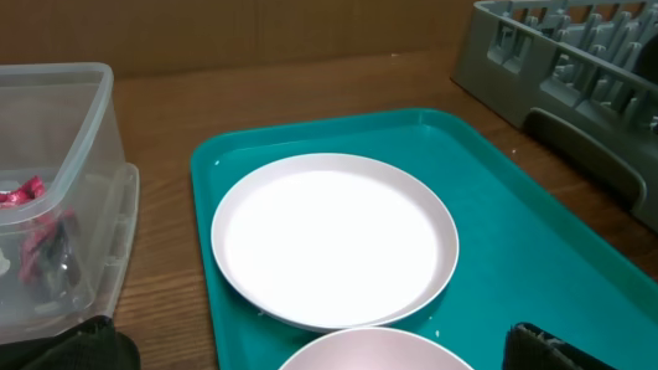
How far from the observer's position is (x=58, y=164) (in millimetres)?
356

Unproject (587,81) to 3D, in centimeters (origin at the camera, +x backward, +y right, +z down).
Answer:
(-41.2, 25.8, -10.3)

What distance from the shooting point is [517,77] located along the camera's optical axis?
0.493 metres

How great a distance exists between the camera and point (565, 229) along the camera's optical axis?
1.131 feet

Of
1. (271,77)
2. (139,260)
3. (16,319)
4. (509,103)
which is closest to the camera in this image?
(16,319)

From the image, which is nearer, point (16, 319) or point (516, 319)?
point (16, 319)

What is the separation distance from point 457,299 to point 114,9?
0.518 metres

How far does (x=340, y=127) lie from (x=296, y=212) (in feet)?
0.472

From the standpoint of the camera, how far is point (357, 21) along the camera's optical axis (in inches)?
24.35

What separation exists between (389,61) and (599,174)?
34.4 cm

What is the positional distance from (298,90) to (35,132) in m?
0.309

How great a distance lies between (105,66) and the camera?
0.315m

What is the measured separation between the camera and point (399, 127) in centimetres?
46.9

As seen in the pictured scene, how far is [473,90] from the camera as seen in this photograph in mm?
566

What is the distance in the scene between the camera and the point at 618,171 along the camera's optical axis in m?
0.386

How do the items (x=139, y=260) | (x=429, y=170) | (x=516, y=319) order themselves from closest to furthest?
(x=516, y=319) < (x=139, y=260) < (x=429, y=170)

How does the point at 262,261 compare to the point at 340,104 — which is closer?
the point at 262,261

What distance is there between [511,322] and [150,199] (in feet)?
0.997

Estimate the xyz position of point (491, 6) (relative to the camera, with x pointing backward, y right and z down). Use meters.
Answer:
(-0.562, 0.221, -0.242)

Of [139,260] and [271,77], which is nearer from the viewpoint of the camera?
[139,260]

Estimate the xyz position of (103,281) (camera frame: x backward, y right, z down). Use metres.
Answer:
(-0.270, -0.157, 0.067)

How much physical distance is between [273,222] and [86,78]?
0.185 m

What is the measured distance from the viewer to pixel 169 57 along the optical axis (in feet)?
1.822
